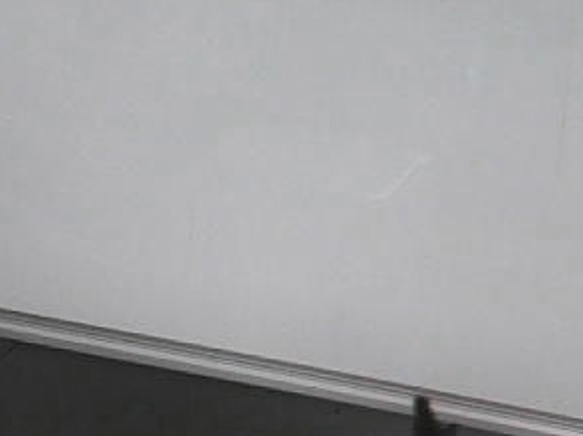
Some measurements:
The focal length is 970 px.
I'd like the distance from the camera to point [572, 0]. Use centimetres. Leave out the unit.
34.0
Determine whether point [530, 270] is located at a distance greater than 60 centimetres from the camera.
no
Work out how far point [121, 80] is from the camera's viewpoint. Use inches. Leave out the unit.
16.2
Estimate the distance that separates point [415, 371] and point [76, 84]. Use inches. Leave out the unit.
7.7
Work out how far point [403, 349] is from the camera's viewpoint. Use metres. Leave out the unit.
0.447
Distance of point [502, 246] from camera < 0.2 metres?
no
